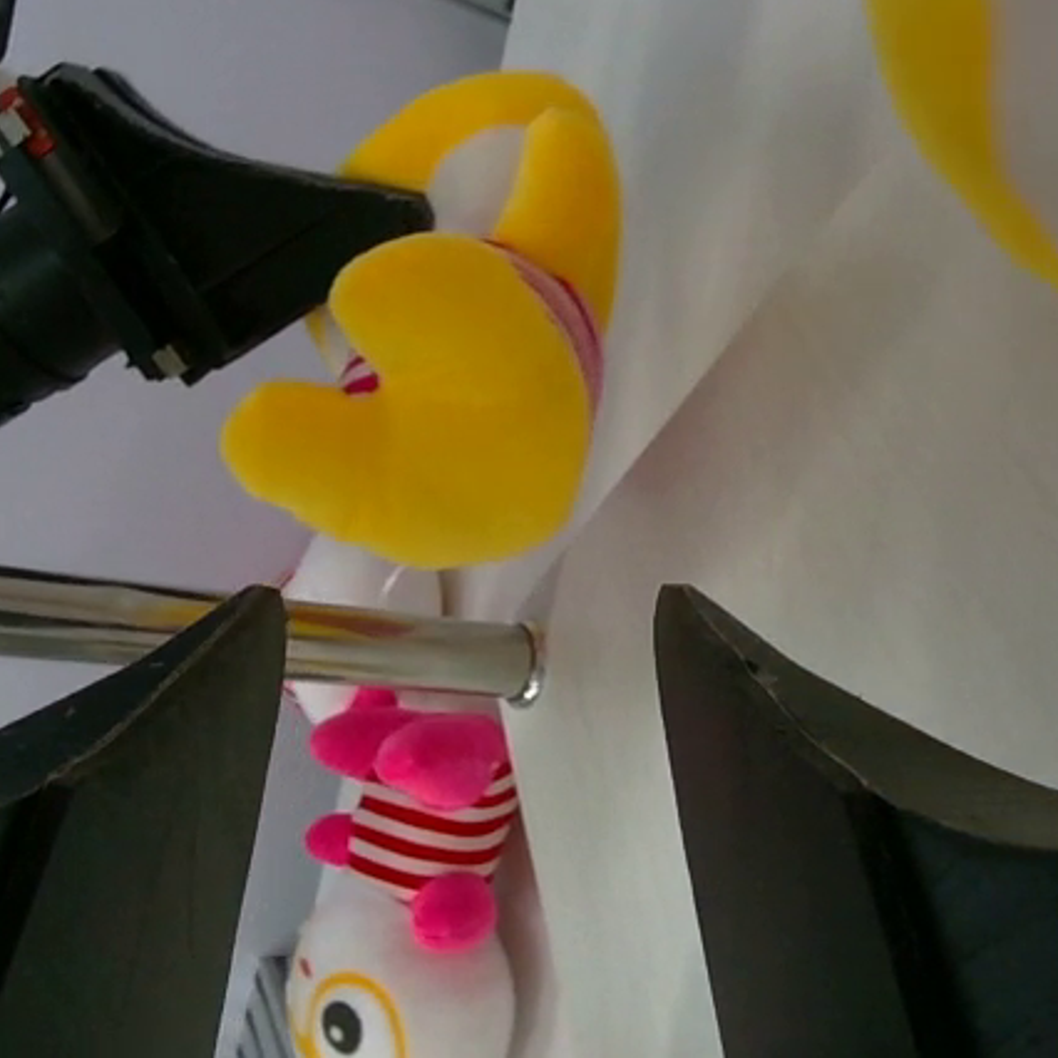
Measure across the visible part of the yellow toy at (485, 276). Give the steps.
True span ≈ 14.6 cm
Edges: (362, 546), (572, 87)
Apparent span = √((572 - 362)² + (546 - 87)²) = 505 px
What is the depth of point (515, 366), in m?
0.236
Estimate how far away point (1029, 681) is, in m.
0.175
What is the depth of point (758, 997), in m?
0.096
